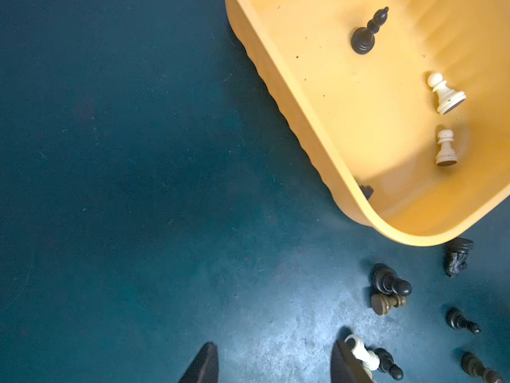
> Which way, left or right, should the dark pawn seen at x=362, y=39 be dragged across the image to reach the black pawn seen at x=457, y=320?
right
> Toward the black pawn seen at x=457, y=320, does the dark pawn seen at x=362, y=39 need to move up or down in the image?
down
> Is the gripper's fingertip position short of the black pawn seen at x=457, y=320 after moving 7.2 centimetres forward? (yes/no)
Yes.
